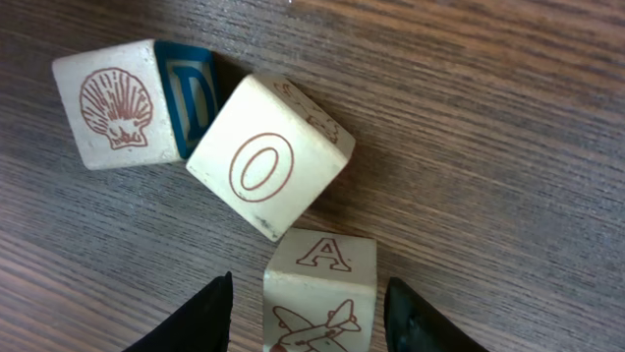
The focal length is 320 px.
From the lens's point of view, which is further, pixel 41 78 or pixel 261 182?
pixel 41 78

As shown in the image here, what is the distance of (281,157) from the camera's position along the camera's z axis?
0.073 metres

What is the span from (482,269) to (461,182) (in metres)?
0.031

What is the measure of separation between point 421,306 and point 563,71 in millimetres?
73

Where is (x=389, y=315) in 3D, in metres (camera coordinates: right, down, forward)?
(0.021, 0.039, 0.089)

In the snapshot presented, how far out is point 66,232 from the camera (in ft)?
0.439

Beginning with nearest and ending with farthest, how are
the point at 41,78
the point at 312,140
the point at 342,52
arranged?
the point at 312,140 < the point at 342,52 < the point at 41,78

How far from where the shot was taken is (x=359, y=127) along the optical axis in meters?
0.099

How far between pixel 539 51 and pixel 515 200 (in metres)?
0.042

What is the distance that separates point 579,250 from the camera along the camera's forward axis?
9.7cm

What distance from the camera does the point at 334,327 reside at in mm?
85

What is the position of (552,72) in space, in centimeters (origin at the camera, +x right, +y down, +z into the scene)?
(6.5, -2.8, 8.5)

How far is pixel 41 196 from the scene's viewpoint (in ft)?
0.429

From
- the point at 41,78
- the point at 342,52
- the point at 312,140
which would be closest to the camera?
the point at 312,140

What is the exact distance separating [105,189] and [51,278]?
2.38 inches

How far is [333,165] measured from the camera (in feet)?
0.236

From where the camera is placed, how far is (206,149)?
7.6 centimetres

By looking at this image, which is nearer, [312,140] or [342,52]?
[312,140]

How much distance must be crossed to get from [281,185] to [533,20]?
0.078m

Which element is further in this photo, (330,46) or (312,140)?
(330,46)

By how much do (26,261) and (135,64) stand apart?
0.131m

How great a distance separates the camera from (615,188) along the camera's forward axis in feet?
0.297

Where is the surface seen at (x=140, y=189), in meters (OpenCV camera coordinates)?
(-0.066, 0.005, 0.121)
